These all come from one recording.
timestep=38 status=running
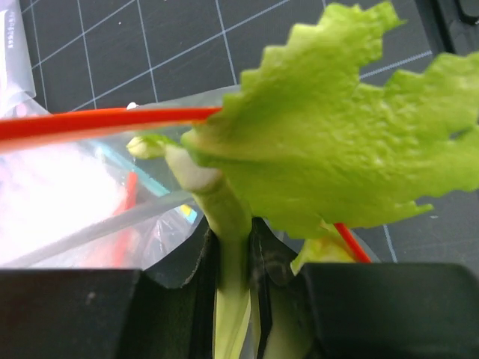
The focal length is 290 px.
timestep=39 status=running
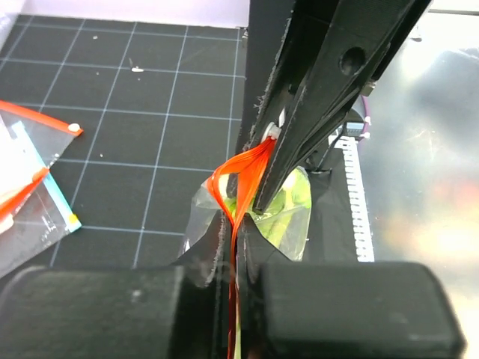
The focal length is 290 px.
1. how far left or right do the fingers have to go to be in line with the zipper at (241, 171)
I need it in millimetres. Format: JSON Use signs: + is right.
{"right_mm": 4}
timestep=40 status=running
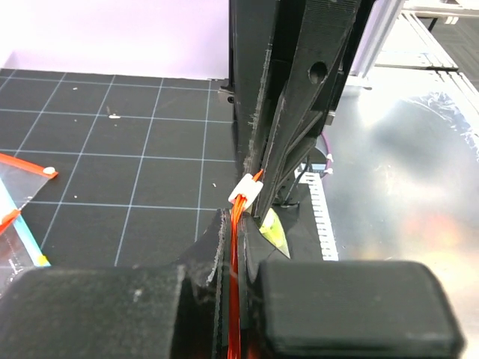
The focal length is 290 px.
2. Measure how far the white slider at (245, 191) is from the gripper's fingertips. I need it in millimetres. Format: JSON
{"estimate_mm": 18}
